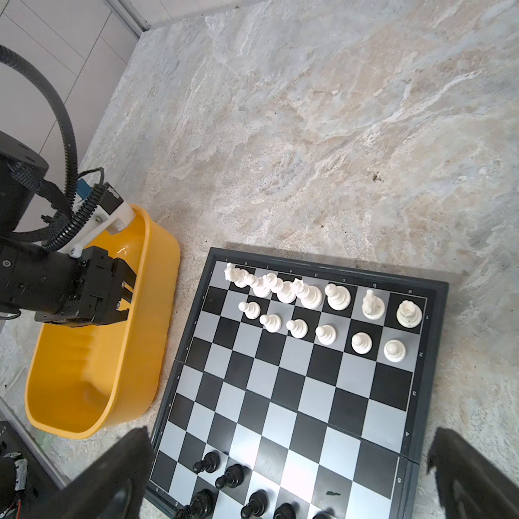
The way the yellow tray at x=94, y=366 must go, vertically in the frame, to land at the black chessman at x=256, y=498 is down.
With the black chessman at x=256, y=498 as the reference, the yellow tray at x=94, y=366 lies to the left in the picture.
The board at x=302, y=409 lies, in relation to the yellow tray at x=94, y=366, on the right side of it in the image.
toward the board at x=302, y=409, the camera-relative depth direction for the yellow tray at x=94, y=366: closer
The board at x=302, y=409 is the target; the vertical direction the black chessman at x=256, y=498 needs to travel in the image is up.
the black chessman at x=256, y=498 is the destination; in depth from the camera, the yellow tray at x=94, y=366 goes closer
